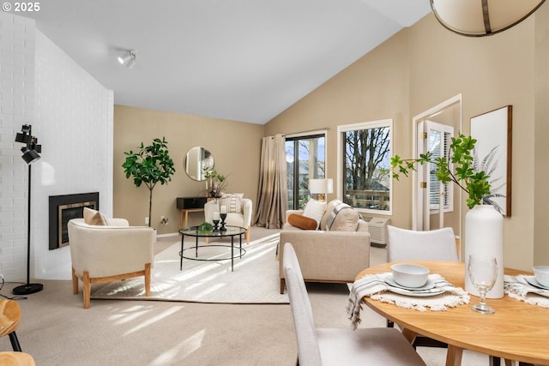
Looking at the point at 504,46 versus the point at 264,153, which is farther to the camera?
the point at 264,153

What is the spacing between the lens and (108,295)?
2906 mm

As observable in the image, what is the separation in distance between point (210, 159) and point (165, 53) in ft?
8.66

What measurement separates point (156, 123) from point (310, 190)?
314cm

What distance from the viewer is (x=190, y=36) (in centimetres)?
390

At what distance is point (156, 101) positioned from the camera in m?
5.40

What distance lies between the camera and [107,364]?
73.2 inches

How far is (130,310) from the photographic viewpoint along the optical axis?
103 inches

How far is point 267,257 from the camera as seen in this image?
4.32m

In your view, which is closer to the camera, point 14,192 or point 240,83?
point 14,192

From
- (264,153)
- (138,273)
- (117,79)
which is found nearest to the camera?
(138,273)

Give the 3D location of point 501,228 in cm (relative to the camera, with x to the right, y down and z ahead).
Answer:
(83, 17, 113)

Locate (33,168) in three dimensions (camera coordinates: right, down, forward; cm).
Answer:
(-264, -16, 336)

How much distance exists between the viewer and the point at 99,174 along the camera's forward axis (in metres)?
4.64

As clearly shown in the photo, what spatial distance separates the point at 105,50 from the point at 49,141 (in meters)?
1.30

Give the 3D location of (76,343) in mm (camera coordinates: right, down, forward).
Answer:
(-1345, 1091, 2088)

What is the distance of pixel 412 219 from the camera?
4.77 meters

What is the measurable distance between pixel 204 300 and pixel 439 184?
4287 millimetres

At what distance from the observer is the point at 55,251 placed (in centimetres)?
374

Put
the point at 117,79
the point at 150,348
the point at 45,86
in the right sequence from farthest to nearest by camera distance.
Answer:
1. the point at 117,79
2. the point at 45,86
3. the point at 150,348

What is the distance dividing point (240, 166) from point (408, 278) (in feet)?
19.7

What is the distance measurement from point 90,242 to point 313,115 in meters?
4.78
